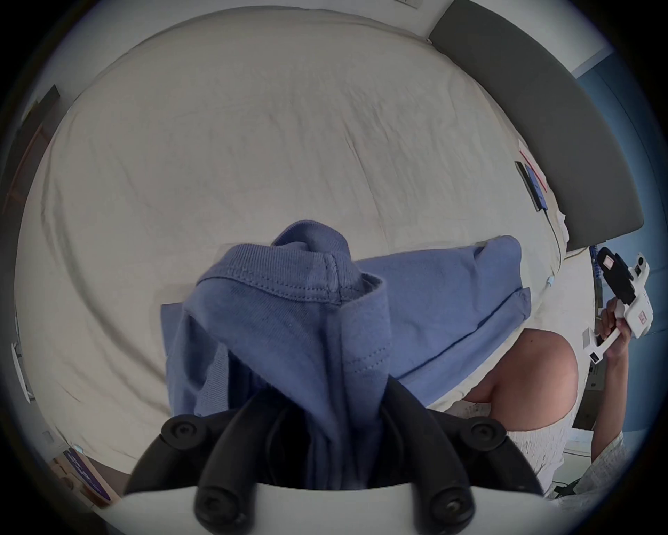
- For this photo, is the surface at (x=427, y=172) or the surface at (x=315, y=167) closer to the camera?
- the surface at (x=315, y=167)
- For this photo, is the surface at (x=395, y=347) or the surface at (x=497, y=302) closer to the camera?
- the surface at (x=395, y=347)
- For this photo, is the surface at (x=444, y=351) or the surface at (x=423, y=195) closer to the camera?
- the surface at (x=444, y=351)
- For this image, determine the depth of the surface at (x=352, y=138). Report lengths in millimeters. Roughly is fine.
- approximately 204 mm
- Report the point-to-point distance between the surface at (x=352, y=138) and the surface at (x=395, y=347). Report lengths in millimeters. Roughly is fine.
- approximately 233 mm
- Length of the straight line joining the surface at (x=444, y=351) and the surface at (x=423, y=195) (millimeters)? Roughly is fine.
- approximately 180 mm
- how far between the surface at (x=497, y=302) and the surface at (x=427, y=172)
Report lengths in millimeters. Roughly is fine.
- approximately 202 mm
